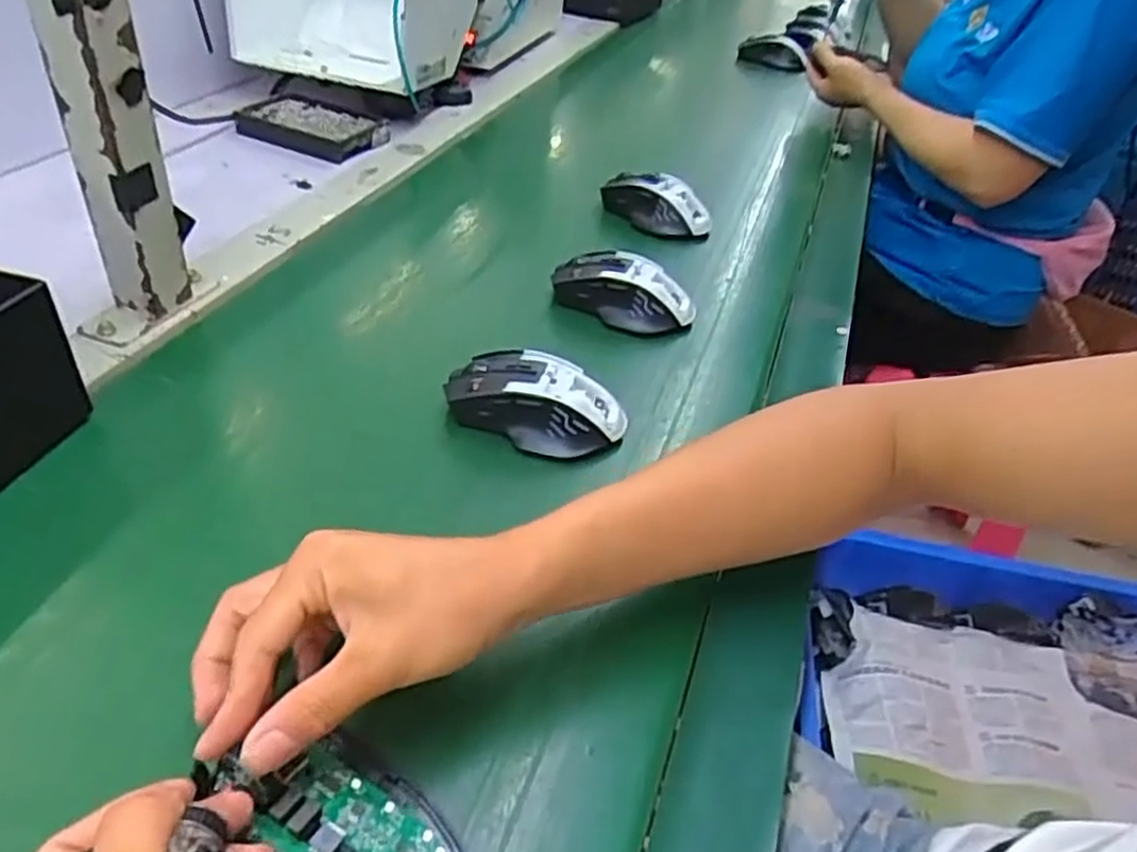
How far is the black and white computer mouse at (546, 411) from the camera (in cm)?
51.6
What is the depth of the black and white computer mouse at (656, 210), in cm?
78.0
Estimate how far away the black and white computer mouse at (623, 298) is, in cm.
64.0
